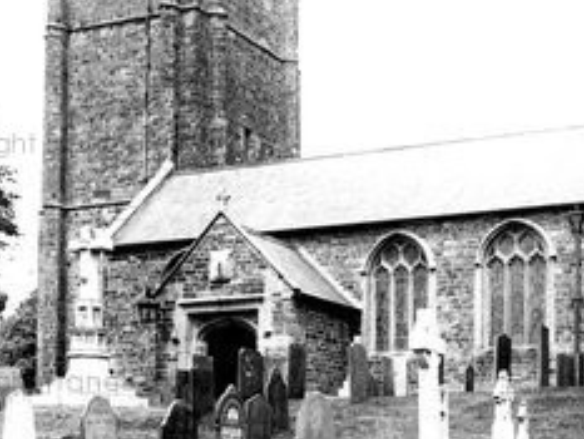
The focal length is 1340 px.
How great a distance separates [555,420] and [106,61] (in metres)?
22.6

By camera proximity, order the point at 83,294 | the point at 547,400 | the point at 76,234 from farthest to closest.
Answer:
1. the point at 76,234
2. the point at 83,294
3. the point at 547,400

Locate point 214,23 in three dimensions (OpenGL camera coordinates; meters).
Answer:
(-2.26, 5.71, -39.48)

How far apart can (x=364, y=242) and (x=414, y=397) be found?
722cm

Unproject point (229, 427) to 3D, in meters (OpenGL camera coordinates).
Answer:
(-0.65, -2.23, -14.75)

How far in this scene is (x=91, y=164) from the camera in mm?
39729

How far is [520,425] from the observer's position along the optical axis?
56.0ft

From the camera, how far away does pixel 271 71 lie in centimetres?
4300

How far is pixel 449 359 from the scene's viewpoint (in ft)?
102

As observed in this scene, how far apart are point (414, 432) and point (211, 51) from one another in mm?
21028

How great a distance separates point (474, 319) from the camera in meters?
30.9

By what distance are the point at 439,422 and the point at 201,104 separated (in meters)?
26.0

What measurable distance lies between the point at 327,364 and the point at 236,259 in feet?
10.6

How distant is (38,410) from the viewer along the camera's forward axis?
25.4 metres

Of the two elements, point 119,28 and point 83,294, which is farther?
point 119,28

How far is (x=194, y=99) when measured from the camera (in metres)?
39.0

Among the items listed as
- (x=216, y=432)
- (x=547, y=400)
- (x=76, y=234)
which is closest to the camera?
(x=216, y=432)

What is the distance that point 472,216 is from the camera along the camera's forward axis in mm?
31161

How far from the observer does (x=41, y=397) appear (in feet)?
93.3

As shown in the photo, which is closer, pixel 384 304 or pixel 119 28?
pixel 384 304

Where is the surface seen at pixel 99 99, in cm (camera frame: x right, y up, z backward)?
(-560, 354, -4010)

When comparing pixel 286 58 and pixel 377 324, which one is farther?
pixel 286 58

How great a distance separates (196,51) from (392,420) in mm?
19434
